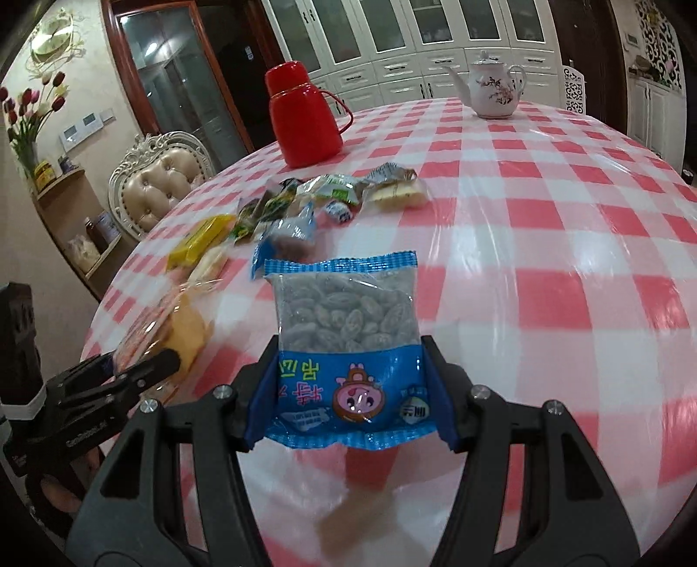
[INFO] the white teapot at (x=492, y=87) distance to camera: 42.0 cm
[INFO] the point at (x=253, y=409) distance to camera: 7.0 cm
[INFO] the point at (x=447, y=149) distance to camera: 38.7 cm
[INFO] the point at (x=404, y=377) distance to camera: 9.7 cm
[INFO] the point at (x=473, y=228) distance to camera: 22.4 cm
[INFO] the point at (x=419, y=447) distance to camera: 11.2 cm
